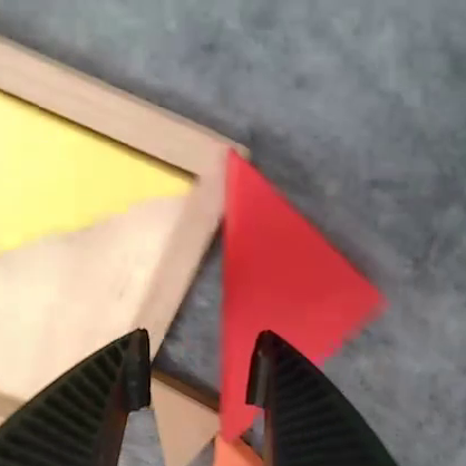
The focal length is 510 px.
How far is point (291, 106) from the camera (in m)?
0.14
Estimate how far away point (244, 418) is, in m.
0.17
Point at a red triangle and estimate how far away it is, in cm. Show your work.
Pixel: (289, 284)
Edges: (223, 295), (382, 299)
Size in pixels = sqrt((382 - 223)^2 + (299 - 295)^2) = 159 px
Real size: about 4.9 cm
Distance = focal length * real size / size in pixels = 510 * 4.9 / 159 = 15.7 cm
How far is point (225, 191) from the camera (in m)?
0.14
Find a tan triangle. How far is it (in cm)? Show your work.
Pixel: (187, 424)
Edges: (157, 429), (217, 417)
Size in pixels = sqrt((217 - 157)^2 + (429 - 417)^2) = 61 px
Real size: about 2.1 cm
Distance = focal length * real size / size in pixels = 510 * 2.1 / 61 = 17.6 cm
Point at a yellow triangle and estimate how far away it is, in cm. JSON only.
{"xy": [7, 173], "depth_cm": 14.3}
